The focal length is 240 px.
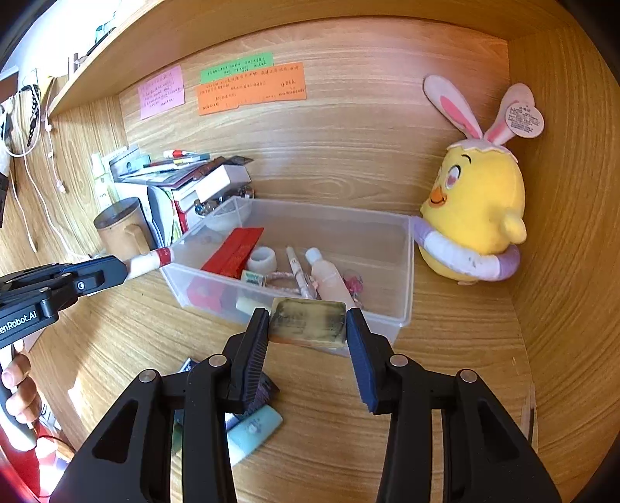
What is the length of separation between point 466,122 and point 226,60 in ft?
1.235

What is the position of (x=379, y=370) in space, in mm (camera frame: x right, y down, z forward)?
(25, 39, 72)

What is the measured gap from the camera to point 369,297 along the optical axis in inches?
10.45

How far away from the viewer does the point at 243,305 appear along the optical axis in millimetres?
215

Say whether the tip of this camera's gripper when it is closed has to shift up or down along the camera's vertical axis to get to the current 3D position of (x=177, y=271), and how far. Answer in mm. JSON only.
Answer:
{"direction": "up", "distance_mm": 22}

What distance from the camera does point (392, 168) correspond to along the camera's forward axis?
33.5cm

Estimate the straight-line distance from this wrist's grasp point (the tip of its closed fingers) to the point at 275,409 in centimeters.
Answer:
10.6

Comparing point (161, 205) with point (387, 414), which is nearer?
point (387, 414)

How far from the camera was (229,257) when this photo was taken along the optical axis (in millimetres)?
290

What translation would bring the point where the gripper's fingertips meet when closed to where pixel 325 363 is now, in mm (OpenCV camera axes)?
(18, 62, 78)

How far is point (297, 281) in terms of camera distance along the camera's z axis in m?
0.266

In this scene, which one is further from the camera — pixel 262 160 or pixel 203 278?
pixel 262 160

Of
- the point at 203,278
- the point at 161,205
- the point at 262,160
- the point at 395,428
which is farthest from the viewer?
the point at 262,160

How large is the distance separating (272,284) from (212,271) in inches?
2.96

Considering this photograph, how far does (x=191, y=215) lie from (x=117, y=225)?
13.9 cm

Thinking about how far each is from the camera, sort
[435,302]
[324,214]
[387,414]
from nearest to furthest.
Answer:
[387,414] < [435,302] < [324,214]

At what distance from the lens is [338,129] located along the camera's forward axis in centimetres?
32.4

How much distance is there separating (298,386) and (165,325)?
0.180 m

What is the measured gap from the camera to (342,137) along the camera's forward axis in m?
0.331

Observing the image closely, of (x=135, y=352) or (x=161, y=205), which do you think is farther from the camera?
(x=161, y=205)

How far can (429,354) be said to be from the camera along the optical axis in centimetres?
19.8

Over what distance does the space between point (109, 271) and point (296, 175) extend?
1.072 ft

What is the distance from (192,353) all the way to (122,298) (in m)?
0.183

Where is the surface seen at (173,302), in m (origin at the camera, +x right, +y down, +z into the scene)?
(-0.178, 0.061, 0.283)

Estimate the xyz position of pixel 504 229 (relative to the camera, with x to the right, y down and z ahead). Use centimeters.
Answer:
(17.1, -2.3, 15.2)

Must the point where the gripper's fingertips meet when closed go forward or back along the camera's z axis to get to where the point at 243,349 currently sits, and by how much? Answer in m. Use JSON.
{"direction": "back", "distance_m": 0.045}

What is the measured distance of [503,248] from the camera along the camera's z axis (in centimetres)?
19.5
